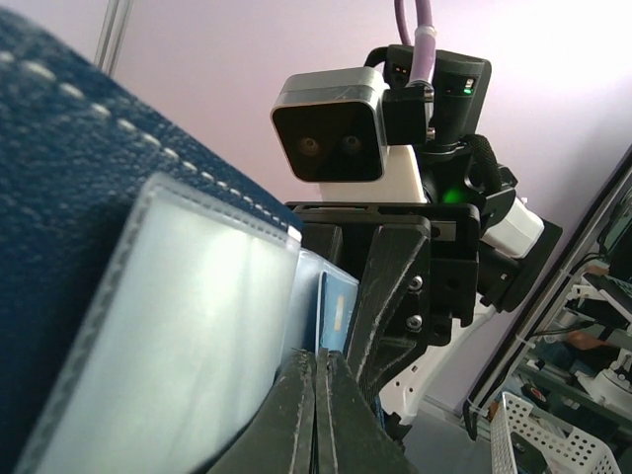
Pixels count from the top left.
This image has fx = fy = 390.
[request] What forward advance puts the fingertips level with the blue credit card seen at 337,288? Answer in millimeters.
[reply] Roughly 32 millimeters.
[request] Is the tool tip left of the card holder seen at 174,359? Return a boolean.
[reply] False
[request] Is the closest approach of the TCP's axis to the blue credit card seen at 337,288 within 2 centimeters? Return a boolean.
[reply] True
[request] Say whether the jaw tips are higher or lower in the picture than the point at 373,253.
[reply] Lower.
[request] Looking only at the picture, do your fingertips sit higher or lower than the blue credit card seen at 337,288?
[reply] Lower.
